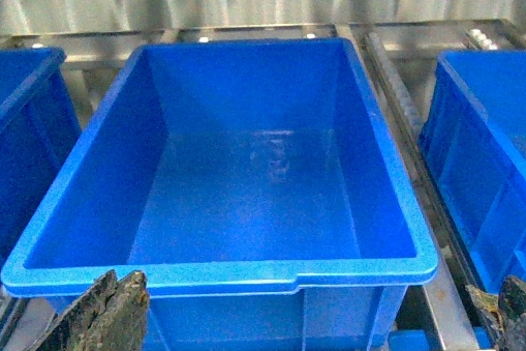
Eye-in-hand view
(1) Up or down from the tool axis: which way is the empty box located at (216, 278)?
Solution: down
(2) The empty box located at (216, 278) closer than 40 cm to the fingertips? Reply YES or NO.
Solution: YES
